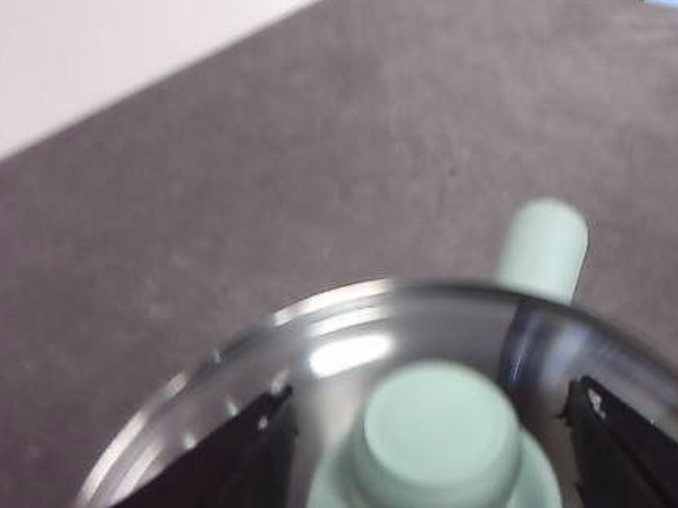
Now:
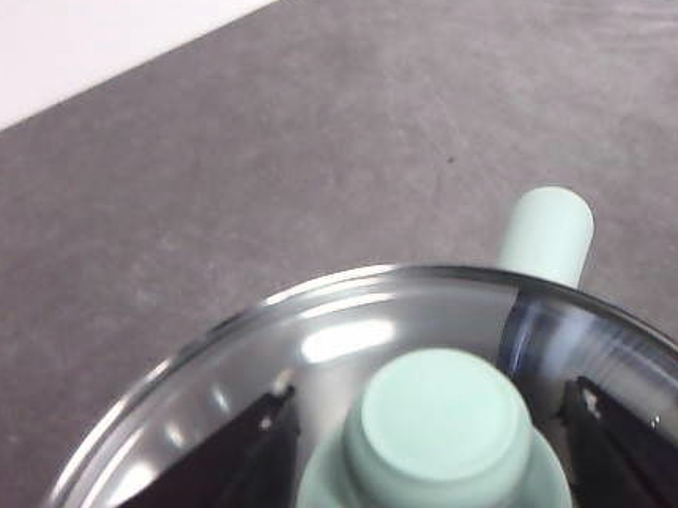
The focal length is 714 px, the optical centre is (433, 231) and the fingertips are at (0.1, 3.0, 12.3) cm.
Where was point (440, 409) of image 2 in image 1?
[436, 421]
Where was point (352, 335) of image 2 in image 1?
[356, 349]
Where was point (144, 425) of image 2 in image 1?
[162, 436]
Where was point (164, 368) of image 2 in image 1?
[183, 384]
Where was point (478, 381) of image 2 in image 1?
[471, 393]
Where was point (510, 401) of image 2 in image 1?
[500, 412]
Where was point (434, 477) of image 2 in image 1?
[429, 482]
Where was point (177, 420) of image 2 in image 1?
[192, 430]
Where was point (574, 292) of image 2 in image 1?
[568, 309]
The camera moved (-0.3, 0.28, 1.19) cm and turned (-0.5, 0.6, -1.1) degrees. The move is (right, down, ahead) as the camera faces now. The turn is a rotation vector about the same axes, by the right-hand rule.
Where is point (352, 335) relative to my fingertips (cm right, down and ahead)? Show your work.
Same point in image 1: (356, 349)
Lens distortion: small
Corrected for the turn = (356, 349) rotated by (0.5, -0.6, 1.1) degrees = (346, 341)
Disparity in x = 346 - 352 = -6 px, too small to triangulate
Estimated depth: about 19.6 cm
Right of the camera = (x - centre x) * depth / focal length = (352 - 433) * 19.6 / 714 = -2.2 cm
Down from the camera = (y - centre y) * depth / focal length = (335 - 231) * 19.6 / 714 = 2.9 cm
Offset = (right, down, depth) - fingertips = (-2.2, 2.9, 19.6) - (0.1, 3.0, 12.3) = (-2.3, -0.1, 7.3) cm
Is that point where the fingertips would close? no
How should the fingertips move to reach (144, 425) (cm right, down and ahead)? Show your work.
Same point in image 1: (162, 436)
Lens distortion: small
Corrected for the turn = (162, 436) rotated by (0.5, -0.6, 1.1) degrees = (150, 425)
Disparity in x = 150 - 144 = 6 px, too small to triangulate
Estimated depth: about 16.6 cm
Right of the camera = (x - centre x) * depth / focal length = (144 - 433) * 16.6 / 714 = -6.7 cm
Down from the camera = (y - centre y) * depth / focal length = (425 - 231) * 16.6 / 714 = 4.5 cm
Offset = (right, down, depth) - fingertips = (-6.7, 4.5, 16.6) - (0.1, 3.0, 12.3) = (-6.8, 1.5, 4.3) cm
Is that point where the fingertips would close? no
